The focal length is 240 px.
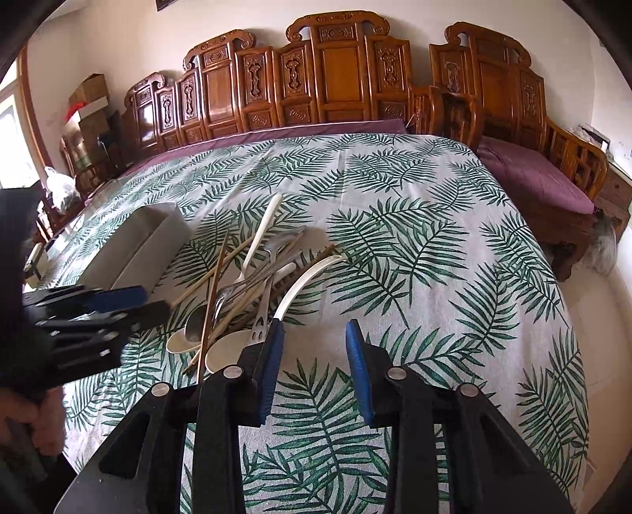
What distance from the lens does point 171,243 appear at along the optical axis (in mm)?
294

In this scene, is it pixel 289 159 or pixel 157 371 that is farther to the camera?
pixel 289 159

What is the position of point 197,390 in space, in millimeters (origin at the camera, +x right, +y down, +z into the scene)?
(-43, 45, 73)

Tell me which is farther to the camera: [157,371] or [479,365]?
[157,371]

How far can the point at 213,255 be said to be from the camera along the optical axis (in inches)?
11.61

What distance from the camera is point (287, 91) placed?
101.7cm

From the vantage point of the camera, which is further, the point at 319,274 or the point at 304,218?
the point at 304,218

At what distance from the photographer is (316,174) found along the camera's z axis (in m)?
0.410

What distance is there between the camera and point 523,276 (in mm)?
206

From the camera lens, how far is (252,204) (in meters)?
0.369

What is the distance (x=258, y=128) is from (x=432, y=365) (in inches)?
54.14

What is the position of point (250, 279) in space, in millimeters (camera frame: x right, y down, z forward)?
(-67, 13, 248)

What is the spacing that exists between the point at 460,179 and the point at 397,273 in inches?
10.64

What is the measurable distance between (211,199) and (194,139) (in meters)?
1.257

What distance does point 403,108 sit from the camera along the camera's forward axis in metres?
0.942

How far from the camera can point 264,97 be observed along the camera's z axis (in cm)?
105.6

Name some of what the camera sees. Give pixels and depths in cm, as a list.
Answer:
- curved white spoon [300,284]: 21.7 cm

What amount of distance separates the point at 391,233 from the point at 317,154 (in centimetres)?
29.6
